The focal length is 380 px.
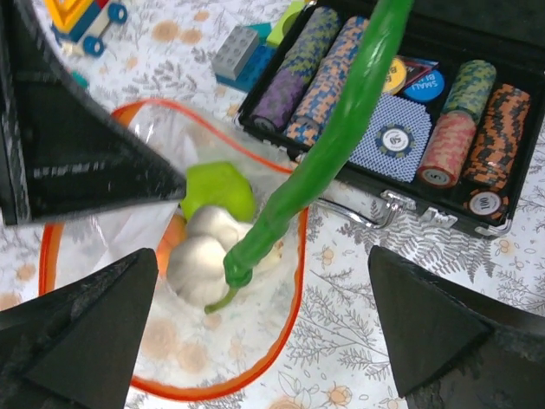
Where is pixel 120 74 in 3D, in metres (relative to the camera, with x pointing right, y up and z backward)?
(-0.205, 0.176, -0.502)

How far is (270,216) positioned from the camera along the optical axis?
0.703 feet

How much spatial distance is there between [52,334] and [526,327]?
0.095m

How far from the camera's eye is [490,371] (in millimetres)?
70

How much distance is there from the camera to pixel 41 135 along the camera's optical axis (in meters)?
0.153

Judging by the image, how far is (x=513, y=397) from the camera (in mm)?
64

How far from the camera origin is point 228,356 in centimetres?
36.0

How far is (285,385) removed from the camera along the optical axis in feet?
1.139

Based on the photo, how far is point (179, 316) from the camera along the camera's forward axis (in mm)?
377

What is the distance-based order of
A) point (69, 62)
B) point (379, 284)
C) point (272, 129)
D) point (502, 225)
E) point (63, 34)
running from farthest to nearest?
point (69, 62)
point (63, 34)
point (272, 129)
point (502, 225)
point (379, 284)

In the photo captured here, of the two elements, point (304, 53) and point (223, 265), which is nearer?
point (223, 265)

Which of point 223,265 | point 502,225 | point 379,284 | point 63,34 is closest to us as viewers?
point 379,284

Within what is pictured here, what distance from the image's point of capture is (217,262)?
0.310 m

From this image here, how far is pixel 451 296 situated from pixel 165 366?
33.5cm

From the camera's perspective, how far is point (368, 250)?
1.276 feet

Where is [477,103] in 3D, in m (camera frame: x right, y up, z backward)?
(0.213, 0.105, -0.394)

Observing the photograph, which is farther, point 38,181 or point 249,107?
point 249,107

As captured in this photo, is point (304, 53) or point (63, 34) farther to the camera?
point (63, 34)

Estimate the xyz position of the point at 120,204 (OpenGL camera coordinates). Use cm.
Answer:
(-7.7, 0.0, -18.6)

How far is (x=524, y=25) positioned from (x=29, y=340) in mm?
517

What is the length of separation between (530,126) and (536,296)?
6.78 inches

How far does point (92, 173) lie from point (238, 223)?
0.562 feet

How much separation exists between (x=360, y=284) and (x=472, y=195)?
0.148 metres
